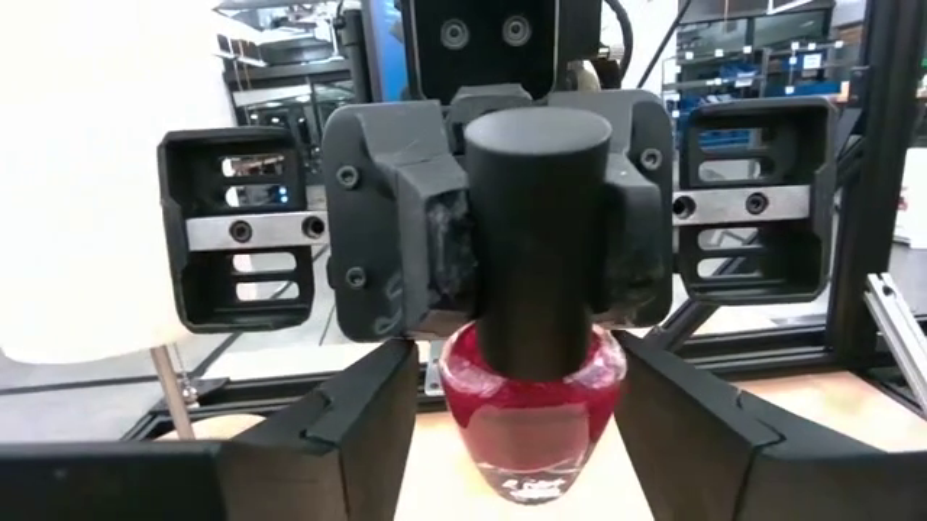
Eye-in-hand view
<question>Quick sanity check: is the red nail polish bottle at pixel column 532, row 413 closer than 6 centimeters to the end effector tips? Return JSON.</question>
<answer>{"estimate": true}</answer>
